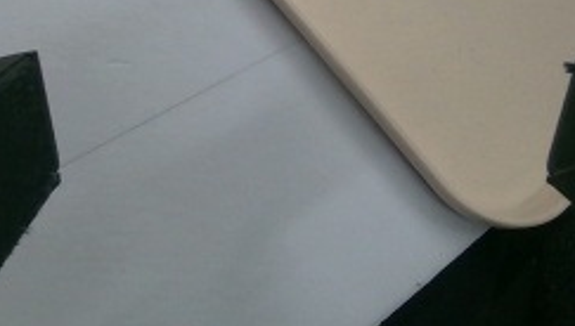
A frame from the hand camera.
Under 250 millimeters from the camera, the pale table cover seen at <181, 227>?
yes
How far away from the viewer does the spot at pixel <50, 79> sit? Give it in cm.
18.6 centimeters
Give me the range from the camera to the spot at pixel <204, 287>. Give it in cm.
17.1 centimeters
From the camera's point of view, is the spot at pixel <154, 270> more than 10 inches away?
no
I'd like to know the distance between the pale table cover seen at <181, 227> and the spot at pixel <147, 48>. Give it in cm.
7.5 centimeters
